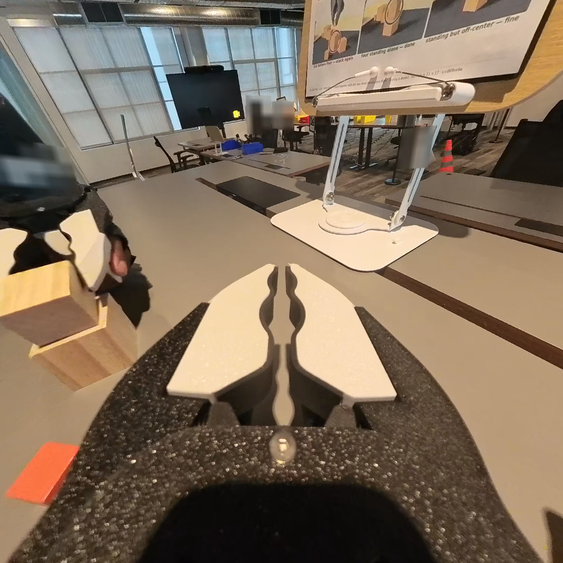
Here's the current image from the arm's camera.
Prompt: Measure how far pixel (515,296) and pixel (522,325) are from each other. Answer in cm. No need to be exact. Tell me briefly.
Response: A string stretched from pixel (515,296) to pixel (522,325) would measure 4 centimetres.

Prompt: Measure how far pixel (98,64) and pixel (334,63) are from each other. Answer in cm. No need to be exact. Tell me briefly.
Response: A string stretched from pixel (98,64) to pixel (334,63) would measure 715 centimetres.

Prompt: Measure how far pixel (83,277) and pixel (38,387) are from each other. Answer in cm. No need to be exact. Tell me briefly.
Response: A string stretched from pixel (83,277) to pixel (38,387) would measure 11 centimetres.

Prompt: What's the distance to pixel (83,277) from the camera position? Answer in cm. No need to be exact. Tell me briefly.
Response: Pixel (83,277) is at a depth of 19 centimetres.

